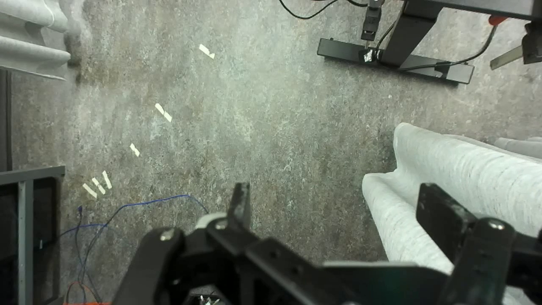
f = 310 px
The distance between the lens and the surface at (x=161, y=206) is 168 cm.
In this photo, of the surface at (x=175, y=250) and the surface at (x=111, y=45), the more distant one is the surface at (x=111, y=45).
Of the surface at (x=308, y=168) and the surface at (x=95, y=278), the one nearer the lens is the surface at (x=308, y=168).
